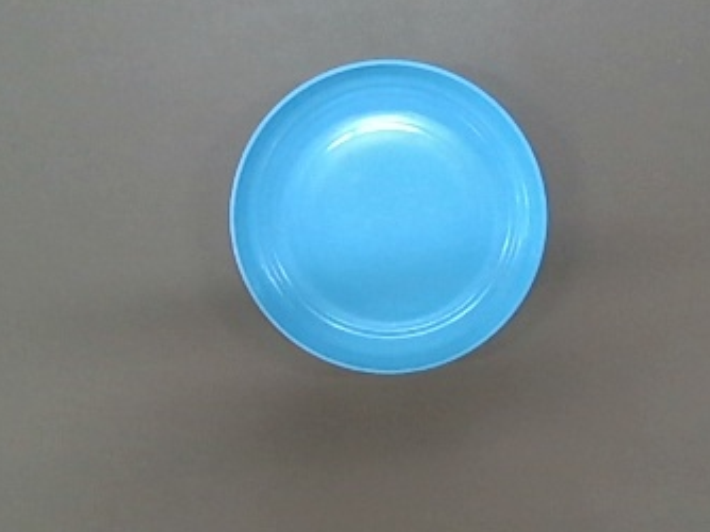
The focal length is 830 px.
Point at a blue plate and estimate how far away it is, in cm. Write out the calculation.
Position in the image: (387, 201)
Edges: (278, 106), (499, 327)
Size in pixels = √((499 - 278)² + (327 - 106)²) = 313 px
Actual size ≈ 19.7 cm
Distance = focal length × actual size / size in pixels = 830 × 19.7 / 313 = 52.2 cm
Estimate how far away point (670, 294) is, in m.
0.552
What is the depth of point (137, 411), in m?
0.558
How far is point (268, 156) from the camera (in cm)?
51.9
